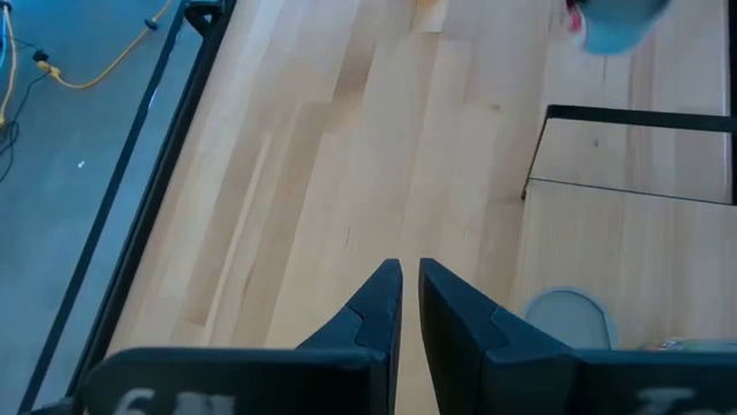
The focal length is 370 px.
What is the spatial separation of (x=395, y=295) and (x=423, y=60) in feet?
1.653

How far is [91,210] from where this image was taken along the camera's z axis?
1795 mm

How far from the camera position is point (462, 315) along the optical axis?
0.070 m

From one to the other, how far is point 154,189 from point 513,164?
51.7cm

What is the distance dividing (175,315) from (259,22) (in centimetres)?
48.9

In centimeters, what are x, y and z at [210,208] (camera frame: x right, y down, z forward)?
(-23.7, -0.4, 54.5)

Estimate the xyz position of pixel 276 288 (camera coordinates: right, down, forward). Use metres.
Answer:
(-0.122, 0.100, 0.478)

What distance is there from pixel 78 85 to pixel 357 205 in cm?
242.8

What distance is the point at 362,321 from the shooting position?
0.220 ft

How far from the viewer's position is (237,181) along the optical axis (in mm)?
546

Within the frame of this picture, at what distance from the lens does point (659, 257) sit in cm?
33.6

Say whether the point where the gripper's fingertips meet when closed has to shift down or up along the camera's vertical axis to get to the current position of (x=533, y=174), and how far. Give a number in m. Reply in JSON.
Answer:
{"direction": "up", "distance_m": 0.061}

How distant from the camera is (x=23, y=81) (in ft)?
7.369

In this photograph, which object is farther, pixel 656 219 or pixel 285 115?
pixel 285 115

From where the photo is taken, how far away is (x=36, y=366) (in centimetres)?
160.1

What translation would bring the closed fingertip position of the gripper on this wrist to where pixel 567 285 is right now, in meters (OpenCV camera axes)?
(0.175, 0.051, 0.241)

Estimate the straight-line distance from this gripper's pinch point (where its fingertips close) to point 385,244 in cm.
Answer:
34.8

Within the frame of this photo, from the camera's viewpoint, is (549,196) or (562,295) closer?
(562,295)

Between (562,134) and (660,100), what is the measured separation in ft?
0.365

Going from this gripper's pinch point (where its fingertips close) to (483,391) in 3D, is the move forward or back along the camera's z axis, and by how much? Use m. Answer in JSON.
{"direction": "back", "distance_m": 0.051}

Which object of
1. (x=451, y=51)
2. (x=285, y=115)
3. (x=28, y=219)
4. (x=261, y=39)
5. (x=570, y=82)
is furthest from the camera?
(x=28, y=219)

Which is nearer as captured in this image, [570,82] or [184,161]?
[570,82]

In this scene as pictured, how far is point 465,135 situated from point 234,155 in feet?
1.112

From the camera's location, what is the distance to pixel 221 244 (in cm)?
52.0

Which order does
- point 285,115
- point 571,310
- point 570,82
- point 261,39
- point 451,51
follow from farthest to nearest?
point 261,39, point 285,115, point 451,51, point 570,82, point 571,310

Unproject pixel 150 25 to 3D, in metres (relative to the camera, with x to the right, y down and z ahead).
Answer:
(-1.246, -1.040, 2.074)

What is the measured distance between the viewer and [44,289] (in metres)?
1.723
